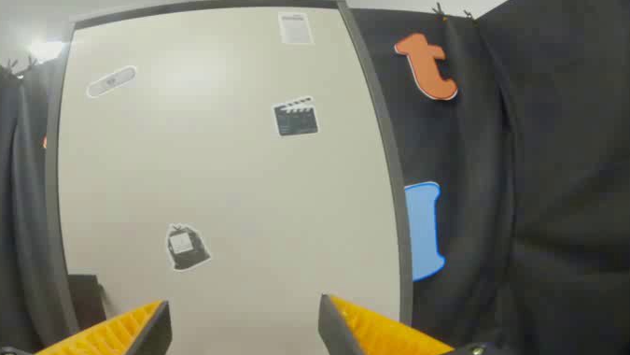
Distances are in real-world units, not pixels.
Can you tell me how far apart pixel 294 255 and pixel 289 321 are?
0.074 m

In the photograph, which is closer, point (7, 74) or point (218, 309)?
point (218, 309)

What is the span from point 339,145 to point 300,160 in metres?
0.043

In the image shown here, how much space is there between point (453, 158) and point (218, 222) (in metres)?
0.653

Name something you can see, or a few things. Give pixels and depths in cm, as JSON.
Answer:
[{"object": "little stickers", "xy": [188, 246], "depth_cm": 24.5}]

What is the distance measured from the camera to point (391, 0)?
1197 mm

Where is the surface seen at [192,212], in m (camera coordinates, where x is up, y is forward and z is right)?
(-0.036, 0.251, -0.106)

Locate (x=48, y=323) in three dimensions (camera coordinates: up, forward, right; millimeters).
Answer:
(-499, 525, -734)

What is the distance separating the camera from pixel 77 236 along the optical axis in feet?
0.715

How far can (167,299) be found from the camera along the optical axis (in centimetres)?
23.2

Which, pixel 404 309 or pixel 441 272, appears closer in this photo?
pixel 404 309

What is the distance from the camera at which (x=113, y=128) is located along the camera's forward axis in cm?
24.4

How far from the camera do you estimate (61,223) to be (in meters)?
0.215

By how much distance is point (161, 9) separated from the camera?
277mm

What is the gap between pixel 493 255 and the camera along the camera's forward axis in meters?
0.703

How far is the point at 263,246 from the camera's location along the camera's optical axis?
262mm

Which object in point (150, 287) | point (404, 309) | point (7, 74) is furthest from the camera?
point (7, 74)

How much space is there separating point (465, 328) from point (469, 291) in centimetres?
13.1
